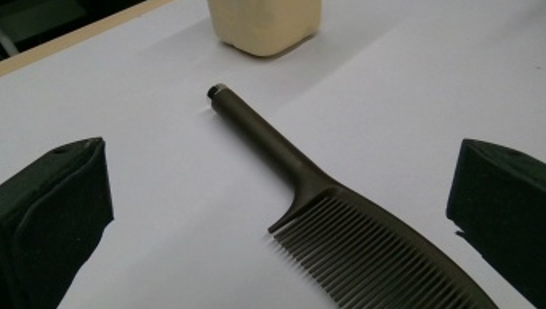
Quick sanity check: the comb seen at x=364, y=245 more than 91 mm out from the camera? Yep.
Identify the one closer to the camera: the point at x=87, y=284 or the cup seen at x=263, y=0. The point at x=87, y=284.
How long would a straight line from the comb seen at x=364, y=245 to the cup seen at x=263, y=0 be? About 193 mm.
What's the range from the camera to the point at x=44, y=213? About 64 mm.
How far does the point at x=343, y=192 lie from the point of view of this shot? About 181 mm.
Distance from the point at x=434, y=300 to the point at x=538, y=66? About 218 mm.
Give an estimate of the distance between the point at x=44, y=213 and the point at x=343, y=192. About 141 mm.
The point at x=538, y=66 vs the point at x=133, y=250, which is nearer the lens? The point at x=133, y=250.
